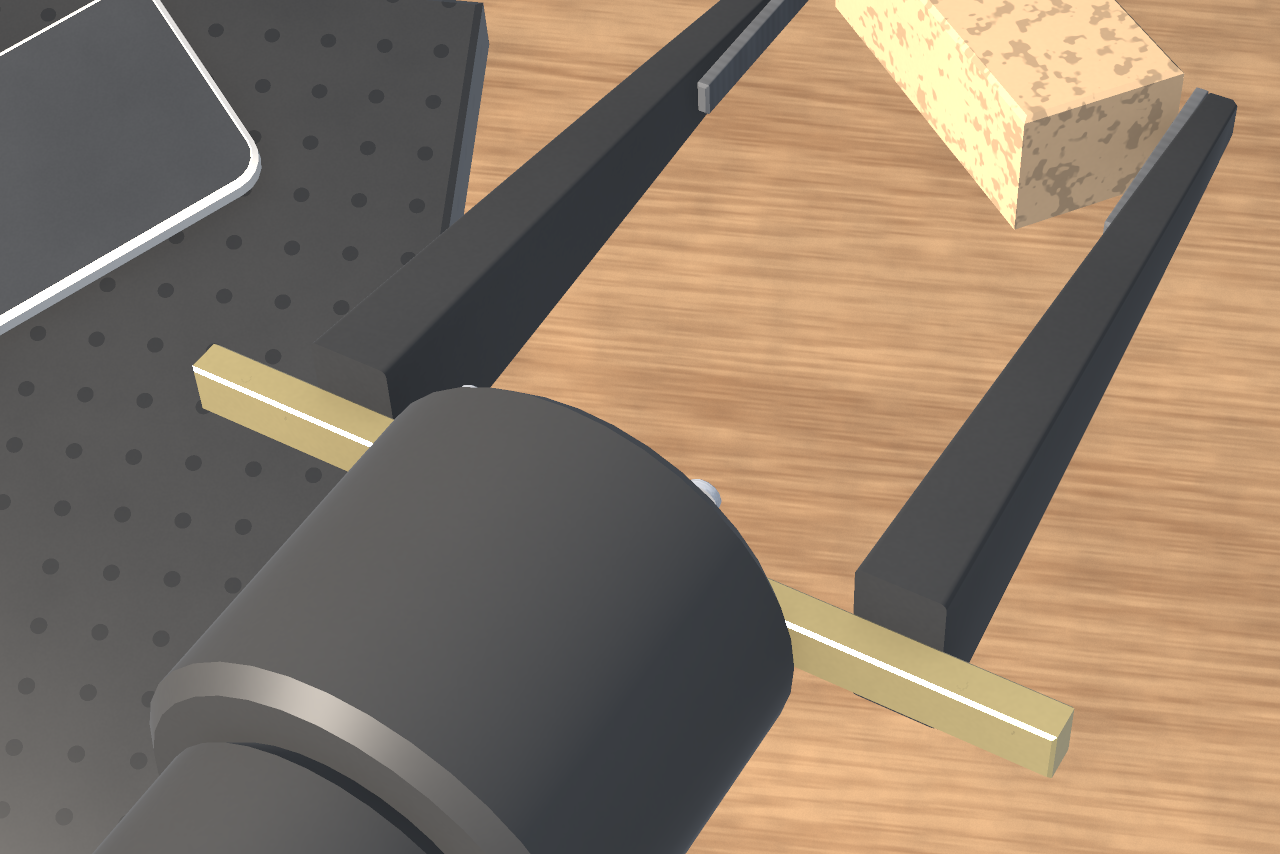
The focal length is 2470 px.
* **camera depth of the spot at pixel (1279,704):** 1.611 metres
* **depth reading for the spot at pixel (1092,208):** 1.736 metres
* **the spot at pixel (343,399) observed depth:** 0.344 metres
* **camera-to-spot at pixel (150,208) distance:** 0.698 metres
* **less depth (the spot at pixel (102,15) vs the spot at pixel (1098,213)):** the spot at pixel (102,15)
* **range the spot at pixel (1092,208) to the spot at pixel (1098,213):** 0.006 metres
